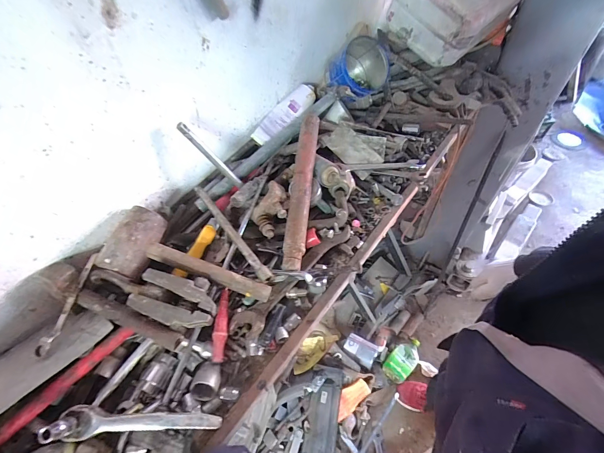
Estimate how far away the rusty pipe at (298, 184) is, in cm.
62.2
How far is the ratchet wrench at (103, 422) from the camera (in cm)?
40.6
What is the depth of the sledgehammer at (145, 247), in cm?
52.6
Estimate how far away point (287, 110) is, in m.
0.720
